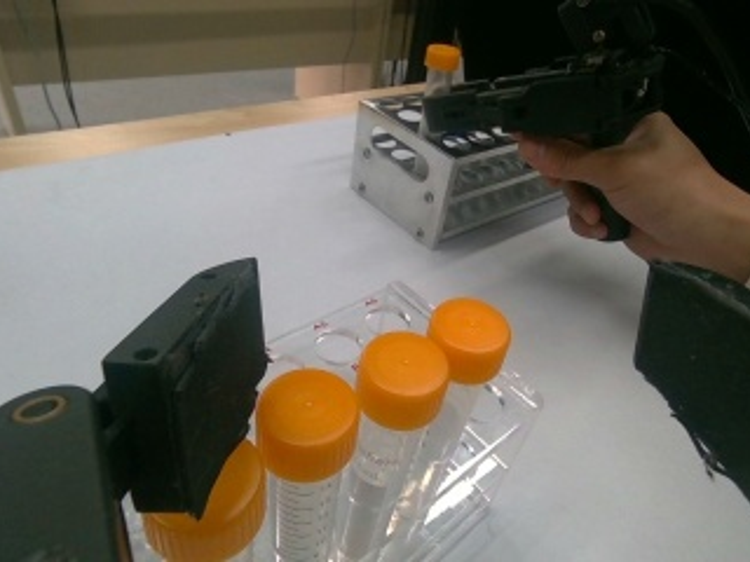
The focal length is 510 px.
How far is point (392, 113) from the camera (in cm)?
36.6
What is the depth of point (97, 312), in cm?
27.4
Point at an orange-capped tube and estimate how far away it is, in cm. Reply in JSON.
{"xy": [305, 403], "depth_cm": 10.1}
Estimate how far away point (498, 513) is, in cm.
21.8
